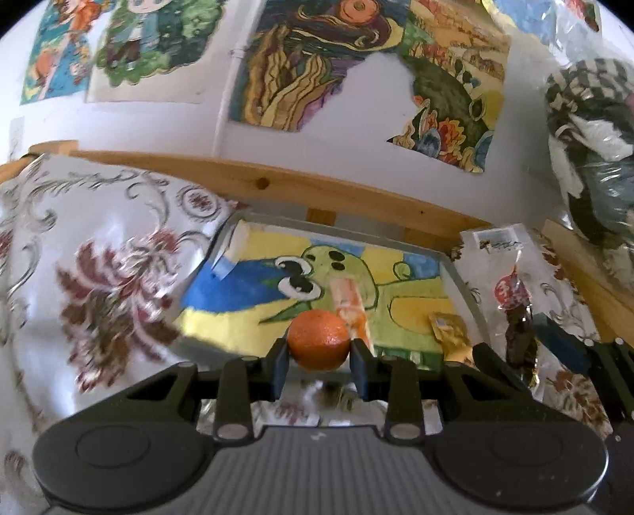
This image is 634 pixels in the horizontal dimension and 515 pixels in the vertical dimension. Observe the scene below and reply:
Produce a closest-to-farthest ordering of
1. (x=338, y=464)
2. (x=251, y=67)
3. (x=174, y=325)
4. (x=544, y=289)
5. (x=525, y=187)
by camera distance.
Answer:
1. (x=338, y=464)
2. (x=174, y=325)
3. (x=544, y=289)
4. (x=251, y=67)
5. (x=525, y=187)

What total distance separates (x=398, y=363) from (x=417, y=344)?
25.6 cm

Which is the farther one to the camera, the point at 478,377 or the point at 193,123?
the point at 193,123

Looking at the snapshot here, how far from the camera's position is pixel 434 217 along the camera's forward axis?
0.506 m

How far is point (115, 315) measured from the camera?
0.746 feet

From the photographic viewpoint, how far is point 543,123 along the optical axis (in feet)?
1.619

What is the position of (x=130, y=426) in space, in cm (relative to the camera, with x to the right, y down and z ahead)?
(-4.6, 3.7, 5.3)

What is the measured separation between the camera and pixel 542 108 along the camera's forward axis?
1.556 feet

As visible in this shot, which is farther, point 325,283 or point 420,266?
point 420,266

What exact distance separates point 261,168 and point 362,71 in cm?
25.9

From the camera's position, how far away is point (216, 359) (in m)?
0.229

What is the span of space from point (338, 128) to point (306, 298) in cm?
31.8

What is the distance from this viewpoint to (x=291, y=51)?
1.301 ft

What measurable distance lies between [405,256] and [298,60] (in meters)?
0.388

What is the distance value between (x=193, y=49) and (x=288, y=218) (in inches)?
14.19

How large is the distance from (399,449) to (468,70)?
0.656 meters

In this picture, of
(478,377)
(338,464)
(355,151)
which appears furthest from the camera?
(355,151)

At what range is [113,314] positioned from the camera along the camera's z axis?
0.227 m

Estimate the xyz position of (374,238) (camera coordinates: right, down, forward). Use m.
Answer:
(0.087, -0.059, 0.462)

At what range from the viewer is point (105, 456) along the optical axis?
0.133 ft

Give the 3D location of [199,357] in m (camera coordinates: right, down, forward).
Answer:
(-0.102, 0.070, 0.229)

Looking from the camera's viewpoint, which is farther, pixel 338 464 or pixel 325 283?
pixel 325 283

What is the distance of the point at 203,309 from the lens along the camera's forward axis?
0.277 m
